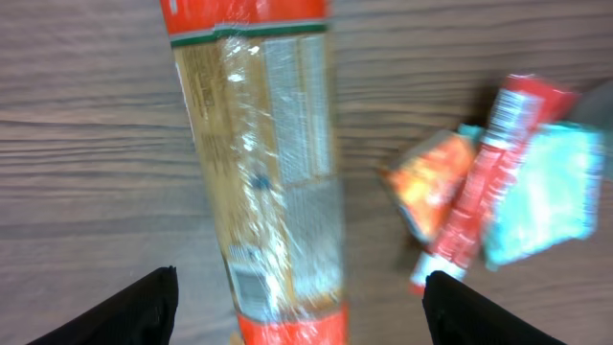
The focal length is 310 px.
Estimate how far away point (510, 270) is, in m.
0.27
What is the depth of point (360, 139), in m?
0.21
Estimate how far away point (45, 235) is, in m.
0.20
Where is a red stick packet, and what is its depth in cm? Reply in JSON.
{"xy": [533, 102], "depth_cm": 17.7}
